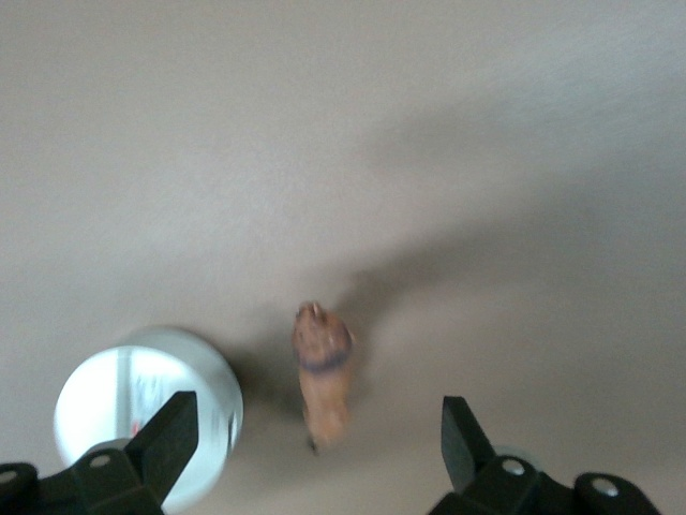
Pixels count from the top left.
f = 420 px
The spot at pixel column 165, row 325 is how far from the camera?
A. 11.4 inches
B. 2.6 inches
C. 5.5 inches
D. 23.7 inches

A. 11.4 inches

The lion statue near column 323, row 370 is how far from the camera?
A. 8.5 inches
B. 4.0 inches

A. 8.5 inches

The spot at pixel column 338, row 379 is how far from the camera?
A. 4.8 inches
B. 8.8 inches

B. 8.8 inches

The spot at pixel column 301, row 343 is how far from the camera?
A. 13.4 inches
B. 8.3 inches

B. 8.3 inches

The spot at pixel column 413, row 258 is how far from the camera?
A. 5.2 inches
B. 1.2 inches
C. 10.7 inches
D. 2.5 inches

C. 10.7 inches

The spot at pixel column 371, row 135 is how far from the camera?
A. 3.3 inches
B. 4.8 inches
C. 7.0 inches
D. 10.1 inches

D. 10.1 inches

